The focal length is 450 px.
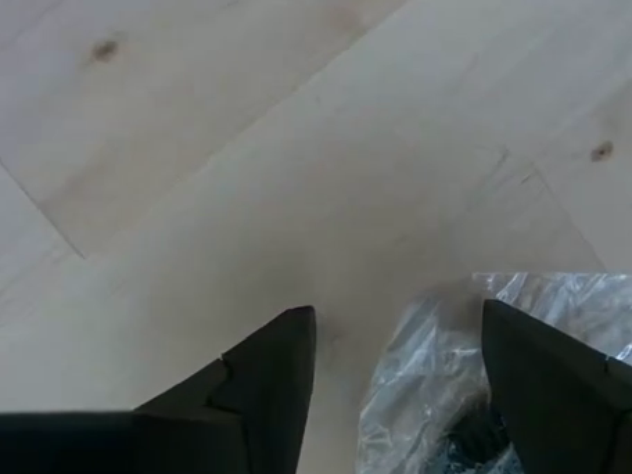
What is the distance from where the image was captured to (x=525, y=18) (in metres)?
0.10

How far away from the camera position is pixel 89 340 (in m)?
0.11

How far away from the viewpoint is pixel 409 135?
0.10 meters

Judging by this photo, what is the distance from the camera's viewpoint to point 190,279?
0.11 meters

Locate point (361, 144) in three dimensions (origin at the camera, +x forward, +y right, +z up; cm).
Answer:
(10.2, 1.0, 2.1)

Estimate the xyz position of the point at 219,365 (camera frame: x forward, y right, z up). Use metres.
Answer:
(0.075, -0.016, -0.021)

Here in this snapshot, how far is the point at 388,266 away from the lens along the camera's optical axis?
105 millimetres

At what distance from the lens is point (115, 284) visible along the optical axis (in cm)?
10.7

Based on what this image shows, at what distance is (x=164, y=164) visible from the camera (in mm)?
104

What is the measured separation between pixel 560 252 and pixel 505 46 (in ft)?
0.16

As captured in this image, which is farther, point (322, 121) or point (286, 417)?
point (322, 121)

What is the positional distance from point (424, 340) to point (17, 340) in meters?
0.10

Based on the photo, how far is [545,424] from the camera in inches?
2.90

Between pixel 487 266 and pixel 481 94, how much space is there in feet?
0.13

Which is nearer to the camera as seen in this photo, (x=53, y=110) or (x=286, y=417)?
(x=286, y=417)

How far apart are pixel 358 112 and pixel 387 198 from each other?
0.068ft

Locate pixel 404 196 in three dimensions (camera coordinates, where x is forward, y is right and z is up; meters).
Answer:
(0.103, 0.020, 0.010)

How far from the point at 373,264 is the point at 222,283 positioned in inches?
1.39

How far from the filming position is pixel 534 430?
0.254 ft

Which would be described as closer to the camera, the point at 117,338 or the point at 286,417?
the point at 286,417
